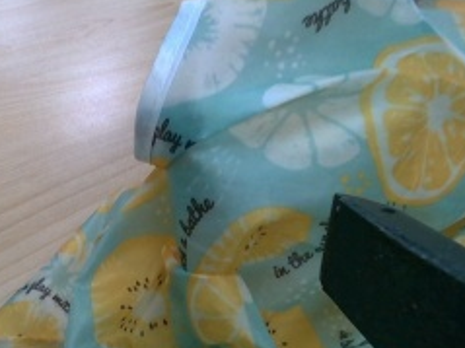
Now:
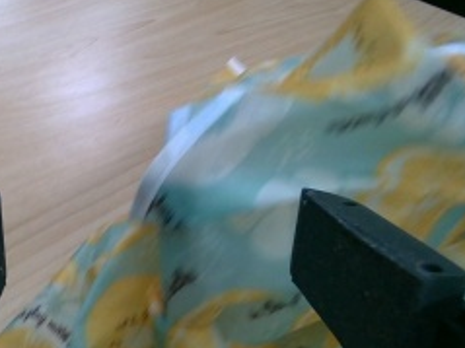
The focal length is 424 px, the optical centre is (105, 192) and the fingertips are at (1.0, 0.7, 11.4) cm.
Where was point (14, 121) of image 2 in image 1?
[24, 97]
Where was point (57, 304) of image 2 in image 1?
[63, 276]
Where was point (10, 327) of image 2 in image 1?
[11, 301]
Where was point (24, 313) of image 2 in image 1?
[27, 286]
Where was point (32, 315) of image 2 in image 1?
[35, 288]
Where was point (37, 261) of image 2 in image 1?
[43, 237]
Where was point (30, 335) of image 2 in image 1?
[33, 308]
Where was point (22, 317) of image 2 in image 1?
[24, 290]
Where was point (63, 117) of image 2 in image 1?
[75, 94]
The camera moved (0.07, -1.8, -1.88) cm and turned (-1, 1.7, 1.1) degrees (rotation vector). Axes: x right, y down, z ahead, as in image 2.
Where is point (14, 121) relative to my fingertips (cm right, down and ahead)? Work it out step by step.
Same point in image 1: (24, 97)
Lens distortion: small
Corrected for the turn = (24, 97) rotated by (1, -1.7, -1.1) degrees = (9, 90)
Shift in y = 90 − 121 = -31 px
Pixels from centre = 90 − 192 = -102 px
Depth = (focal length × move down − pixels from centre × move ahead) ÷ shift = (424 × (-1.8) − (-102) × (-1.88)) ÷ (-31) = (-763.2 − 191.76) ÷ (-31) = -954.96 ÷ (-31) = 30.8 cm
Right of the camera = (x − centre x) × depth ÷ focal length = (14 − 105) × 30.8 ÷ 424 = -6.6 cm
Down from the camera = (y − centre y) × depth ÷ focal length = (121 − 192) × 30.8 ÷ 424 = -5.2 cm
From the fingertips = (right, down, depth) − fingertips = (-6.6, -5.2, 30.8) − (1.0, 0.7, 11.4) = (-7.6, -5.9, 19.4) cm
Between the fingers? no
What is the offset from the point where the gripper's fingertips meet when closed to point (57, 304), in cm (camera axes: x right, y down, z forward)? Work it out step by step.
Same point in image 1: (63, 276)
Lens distortion: small
Corrected for the turn = (63, 276) rotated by (1, -1.7, -1.1) degrees = (52, 270)
Shift in y = 270 − 304 = -34 px
Pixels from centre = 270 − 192 = 78 px
Depth = (focal length × move down − pixels from centre × move ahead) ÷ shift = (424 × (-1.8) − 78 × (-1.88)) ÷ (-34) = (-763.2 − (-146.64)) ÷ (-34) = -616.56 ÷ (-34) = 18.1 cm
Right of the camera = (x − centre x) × depth ÷ focal length = (57 − 105) × 18.1 ÷ 424 = -2.0 cm
Down from the camera = (y − centre y) × depth ÷ focal length = (304 − 192) × 18.1 ÷ 424 = 4.8 cm
From the fingertips = (right, down, depth) − fingertips = (-2.0, 4.8, 18.1) − (1.0, 0.7, 11.4) = (-3.0, 4.1, 6.7) cm
Between the fingers? no
